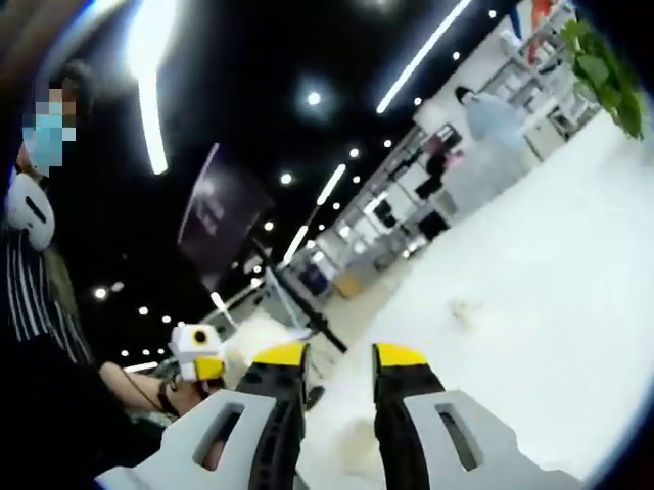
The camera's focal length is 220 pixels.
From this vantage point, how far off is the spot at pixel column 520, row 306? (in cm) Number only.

25.7

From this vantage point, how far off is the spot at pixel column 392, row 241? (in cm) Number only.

546.4

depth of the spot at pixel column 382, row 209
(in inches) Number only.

191.7

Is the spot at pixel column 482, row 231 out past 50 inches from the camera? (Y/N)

N

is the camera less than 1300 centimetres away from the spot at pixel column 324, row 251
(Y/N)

Y

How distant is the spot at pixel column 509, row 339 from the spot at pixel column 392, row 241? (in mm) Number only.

5371

